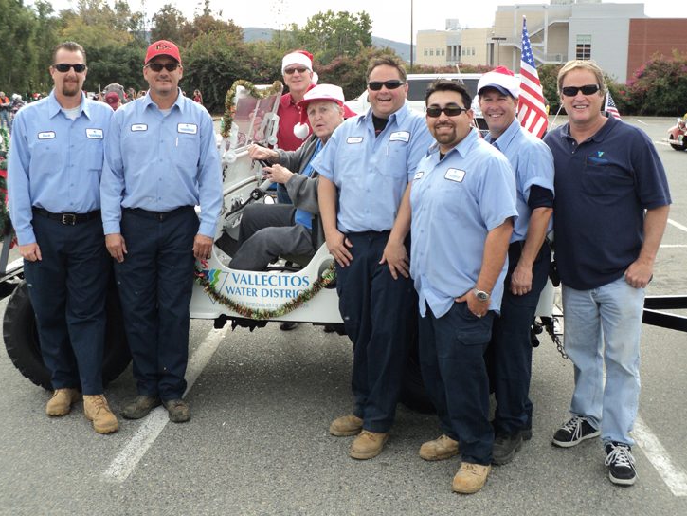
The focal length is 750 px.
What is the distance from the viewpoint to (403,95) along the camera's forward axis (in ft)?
13.0

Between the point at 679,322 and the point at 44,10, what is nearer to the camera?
the point at 679,322

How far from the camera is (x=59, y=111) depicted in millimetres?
4280

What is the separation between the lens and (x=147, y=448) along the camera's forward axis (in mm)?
4105

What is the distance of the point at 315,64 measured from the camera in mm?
46249

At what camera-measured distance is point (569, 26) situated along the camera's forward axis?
246 ft

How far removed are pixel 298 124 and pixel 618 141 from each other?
2.48m

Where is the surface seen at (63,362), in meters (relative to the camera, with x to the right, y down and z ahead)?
(-1.73, 0.65, 4.57)

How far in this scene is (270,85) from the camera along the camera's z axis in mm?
5361

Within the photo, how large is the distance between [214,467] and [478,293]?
64.6 inches

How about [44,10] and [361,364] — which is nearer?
[361,364]

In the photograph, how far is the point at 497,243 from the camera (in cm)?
345

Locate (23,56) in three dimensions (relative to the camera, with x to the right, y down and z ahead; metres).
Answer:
(-20.40, -12.83, 46.99)

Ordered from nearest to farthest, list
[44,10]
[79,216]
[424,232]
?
1. [424,232]
2. [79,216]
3. [44,10]

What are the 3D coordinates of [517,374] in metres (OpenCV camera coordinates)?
(0.90, 0.60, 3.90)

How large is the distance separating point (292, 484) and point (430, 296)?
3.80 feet

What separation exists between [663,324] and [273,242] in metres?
2.39

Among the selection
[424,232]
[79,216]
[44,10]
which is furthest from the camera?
[44,10]

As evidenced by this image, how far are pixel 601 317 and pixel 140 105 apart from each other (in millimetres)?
2813

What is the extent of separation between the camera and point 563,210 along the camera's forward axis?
12.5ft

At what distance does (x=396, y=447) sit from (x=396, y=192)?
4.64 feet

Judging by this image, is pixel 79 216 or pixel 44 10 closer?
pixel 79 216

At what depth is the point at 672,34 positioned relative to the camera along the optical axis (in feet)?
234
